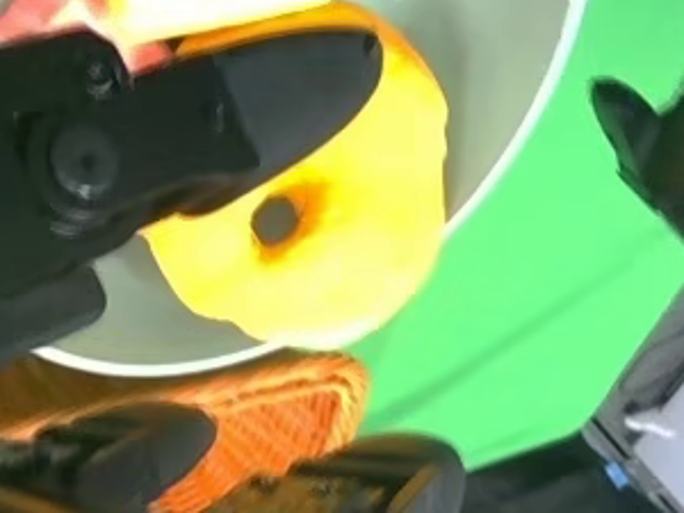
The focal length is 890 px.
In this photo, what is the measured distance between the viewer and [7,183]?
0.08 meters

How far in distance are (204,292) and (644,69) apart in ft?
0.97

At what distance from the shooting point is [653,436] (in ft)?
9.12

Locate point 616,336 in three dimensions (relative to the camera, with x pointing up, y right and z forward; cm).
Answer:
(-6.1, 20.3, 67.4)

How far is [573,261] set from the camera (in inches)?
22.24

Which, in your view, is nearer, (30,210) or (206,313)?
(30,210)

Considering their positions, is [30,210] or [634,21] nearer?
[30,210]

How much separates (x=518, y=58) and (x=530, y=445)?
0.49 meters

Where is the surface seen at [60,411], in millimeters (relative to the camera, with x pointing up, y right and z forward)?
(-52, -95, 289)

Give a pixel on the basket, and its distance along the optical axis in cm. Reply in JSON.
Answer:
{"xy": [272, 418], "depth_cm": 38.2}

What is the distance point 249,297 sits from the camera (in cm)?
28.8

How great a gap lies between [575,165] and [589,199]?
37 millimetres

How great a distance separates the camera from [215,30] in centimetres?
26.7

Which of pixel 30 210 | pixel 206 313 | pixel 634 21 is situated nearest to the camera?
pixel 30 210

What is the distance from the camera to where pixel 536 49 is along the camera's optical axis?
11.74 inches

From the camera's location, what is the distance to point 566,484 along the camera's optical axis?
1185 millimetres

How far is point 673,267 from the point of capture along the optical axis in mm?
645

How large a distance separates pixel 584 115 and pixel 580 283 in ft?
0.49
